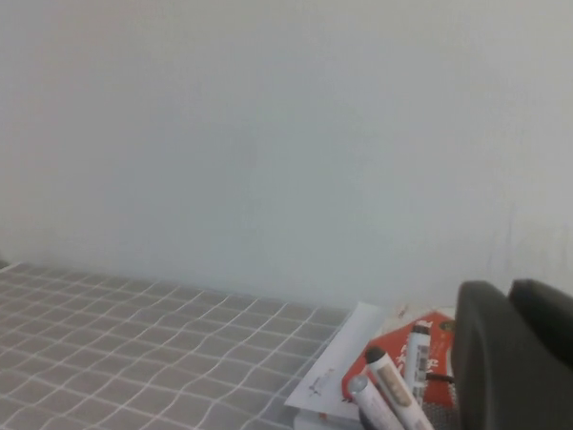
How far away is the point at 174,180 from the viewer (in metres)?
0.726

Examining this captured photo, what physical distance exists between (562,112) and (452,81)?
0.099m

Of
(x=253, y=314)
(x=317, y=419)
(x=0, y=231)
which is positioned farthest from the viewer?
(x=0, y=231)

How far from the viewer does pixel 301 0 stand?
22.40 inches

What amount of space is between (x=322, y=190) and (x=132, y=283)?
0.359 m

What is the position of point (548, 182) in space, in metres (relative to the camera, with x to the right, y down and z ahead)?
(0.245, -0.030, 0.547)

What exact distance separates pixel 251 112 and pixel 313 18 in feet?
0.408

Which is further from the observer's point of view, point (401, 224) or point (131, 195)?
point (131, 195)

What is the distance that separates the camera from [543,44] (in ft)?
1.633

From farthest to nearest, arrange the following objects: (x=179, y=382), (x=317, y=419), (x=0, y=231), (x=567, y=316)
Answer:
1. (x=0, y=231)
2. (x=179, y=382)
3. (x=317, y=419)
4. (x=567, y=316)

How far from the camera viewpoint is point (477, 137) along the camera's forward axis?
0.556 m

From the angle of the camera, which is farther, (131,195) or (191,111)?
(131,195)

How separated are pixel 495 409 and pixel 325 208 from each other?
1.942 ft

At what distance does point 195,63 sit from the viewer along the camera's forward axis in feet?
2.116

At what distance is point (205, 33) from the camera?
0.625 metres

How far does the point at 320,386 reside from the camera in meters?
0.536

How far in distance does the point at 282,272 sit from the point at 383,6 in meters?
0.333

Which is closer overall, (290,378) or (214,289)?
(290,378)

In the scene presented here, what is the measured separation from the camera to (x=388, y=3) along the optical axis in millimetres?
536

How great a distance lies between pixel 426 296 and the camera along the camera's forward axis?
0.649 meters

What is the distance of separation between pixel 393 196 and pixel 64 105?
43.9 cm

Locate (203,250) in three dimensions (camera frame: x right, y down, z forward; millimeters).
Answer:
(-109, 47, 756)

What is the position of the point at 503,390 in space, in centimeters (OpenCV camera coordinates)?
(2.6, 2.1, 7.1)
